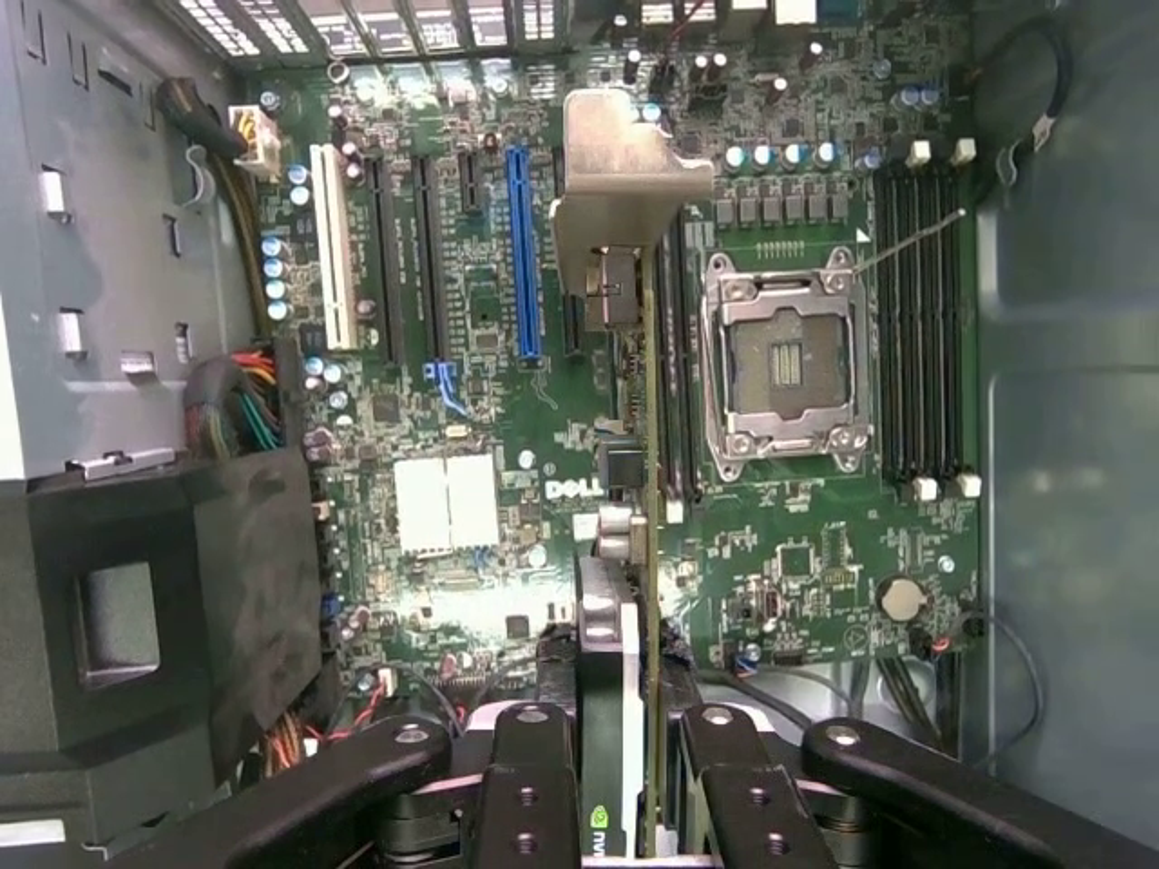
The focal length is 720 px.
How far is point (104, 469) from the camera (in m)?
0.203
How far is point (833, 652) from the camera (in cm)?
34.0
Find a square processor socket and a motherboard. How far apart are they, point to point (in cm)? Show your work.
Square processor socket: pixel (783, 334), depth ~ 32.2 cm
Motherboard: pixel (480, 435), depth ~ 32.3 cm
Difference in the image plane ~ 14.4 cm
Depth difference = 32.3 - 32.2 = 0.1 cm
Distance = sqrt(difference in the image plane**2 + depth difference**2) = sqrt(14.4**2 + 0.1**2) = 14.4 cm
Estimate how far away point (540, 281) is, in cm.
31.8
